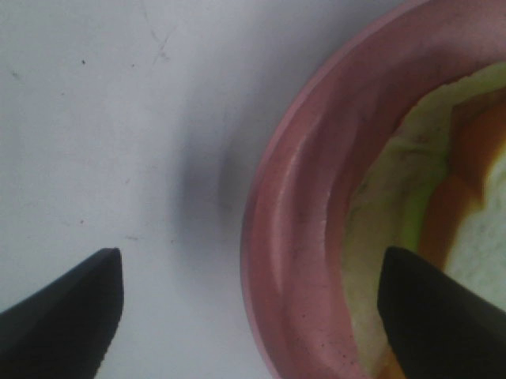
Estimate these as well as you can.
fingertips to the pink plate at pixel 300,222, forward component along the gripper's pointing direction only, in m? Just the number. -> 0.055
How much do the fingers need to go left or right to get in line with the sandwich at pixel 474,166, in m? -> 0.077 to the right
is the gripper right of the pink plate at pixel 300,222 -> nope
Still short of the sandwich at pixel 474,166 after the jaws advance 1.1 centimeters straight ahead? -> yep
